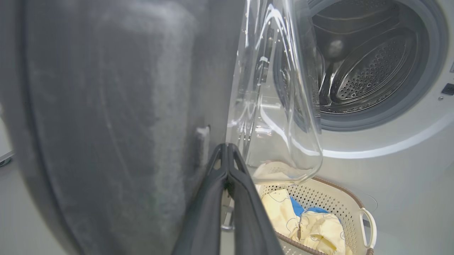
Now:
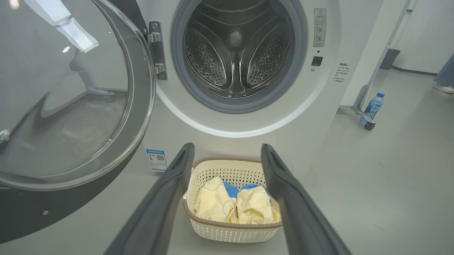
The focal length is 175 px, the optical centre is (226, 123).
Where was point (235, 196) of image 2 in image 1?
[300, 215]
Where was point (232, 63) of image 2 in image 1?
[324, 74]
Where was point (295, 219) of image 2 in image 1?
on the gripper
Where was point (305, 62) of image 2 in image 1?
[433, 87]
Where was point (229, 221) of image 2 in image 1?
[291, 239]
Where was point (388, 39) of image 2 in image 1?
out of view
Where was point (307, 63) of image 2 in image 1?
[435, 90]
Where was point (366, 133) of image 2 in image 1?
out of view
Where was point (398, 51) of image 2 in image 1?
out of view
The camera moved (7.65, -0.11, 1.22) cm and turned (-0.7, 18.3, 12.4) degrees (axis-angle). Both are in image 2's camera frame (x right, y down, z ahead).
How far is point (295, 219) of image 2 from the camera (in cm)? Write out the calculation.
Same point in image 1: it moves with the camera, so can't triangulate
Estimated depth ≈ 6.3 cm
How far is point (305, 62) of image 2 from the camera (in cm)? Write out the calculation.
Same point in image 1: (433, 87)
Lens distortion: too large to triangulate
Estimated depth ≈ 43.1 cm
